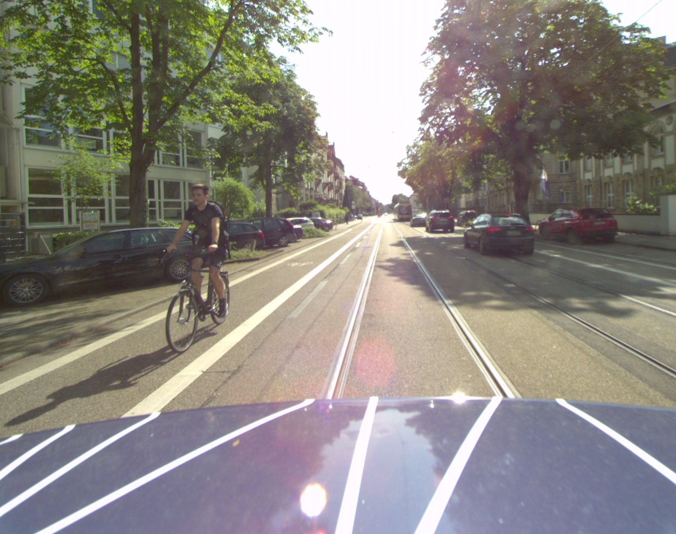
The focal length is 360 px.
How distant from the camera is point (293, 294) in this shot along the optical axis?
8.10 metres

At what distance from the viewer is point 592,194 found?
3086 cm

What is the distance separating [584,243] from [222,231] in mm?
17076

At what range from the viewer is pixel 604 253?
1267cm

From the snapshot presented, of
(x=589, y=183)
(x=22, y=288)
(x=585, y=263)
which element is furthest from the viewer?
(x=589, y=183)

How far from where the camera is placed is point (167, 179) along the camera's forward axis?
24825 millimetres

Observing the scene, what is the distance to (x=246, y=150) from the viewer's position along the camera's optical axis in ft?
66.4

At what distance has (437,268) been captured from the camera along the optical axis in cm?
1046

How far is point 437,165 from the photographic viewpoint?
47.9 m

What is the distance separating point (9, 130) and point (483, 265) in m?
20.8

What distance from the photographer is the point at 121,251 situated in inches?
354

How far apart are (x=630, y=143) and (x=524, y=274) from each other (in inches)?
479

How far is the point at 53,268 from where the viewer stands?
8310 millimetres

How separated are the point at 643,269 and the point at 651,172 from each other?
20870 mm

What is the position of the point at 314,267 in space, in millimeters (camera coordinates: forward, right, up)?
(12031, -687, 17)

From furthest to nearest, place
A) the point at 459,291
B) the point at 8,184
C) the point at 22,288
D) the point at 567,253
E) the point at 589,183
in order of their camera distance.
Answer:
the point at 589,183
the point at 8,184
the point at 567,253
the point at 22,288
the point at 459,291

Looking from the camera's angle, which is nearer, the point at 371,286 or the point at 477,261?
the point at 371,286

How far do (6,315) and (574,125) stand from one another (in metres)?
26.0

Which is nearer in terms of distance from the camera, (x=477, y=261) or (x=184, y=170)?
(x=477, y=261)

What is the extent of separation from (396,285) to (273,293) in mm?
2760

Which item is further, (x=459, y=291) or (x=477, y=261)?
(x=477, y=261)

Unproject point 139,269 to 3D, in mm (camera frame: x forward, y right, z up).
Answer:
(9148, -4563, 5)

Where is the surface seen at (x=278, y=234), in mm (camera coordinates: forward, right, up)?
(18935, -2906, 1701)
